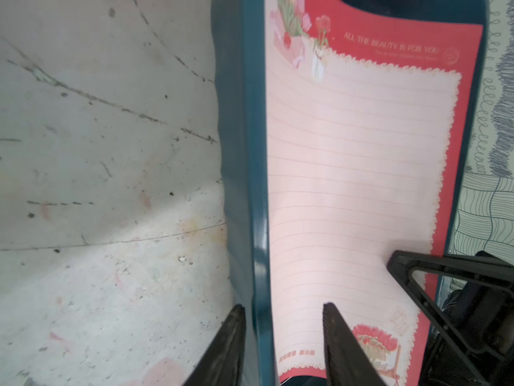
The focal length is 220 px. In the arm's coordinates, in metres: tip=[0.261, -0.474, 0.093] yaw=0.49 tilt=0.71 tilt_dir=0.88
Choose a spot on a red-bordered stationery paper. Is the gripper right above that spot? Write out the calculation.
Red-bordered stationery paper: pixel (368, 78)
Spot straight below the gripper: (217, 251)
Error right in the image: about 0.084 m
Error up in the image: about 0.105 m
Image right, in the arm's axes = (cos(yaw), sin(yaw)) = (cos(0.49), sin(0.49)) = (0.882, 0.471)
Image up, in the arm's axes = (-sin(yaw), cos(yaw)) = (-0.471, 0.882)
Move = error right * image right + error up * image up = 0.084 * (0.882, 0.471) + 0.105 * (-0.471, 0.882) = (0.025, 0.132) m
Target = tip + move = (0.261, -0.474) + (0.025, 0.132) = (0.286, -0.342) m
Distance to move = sqrt(0.025^2 + 0.132^2) = 0.134 m
Lined up (within 0.02 m)? 0.134 >= 0.02, so no
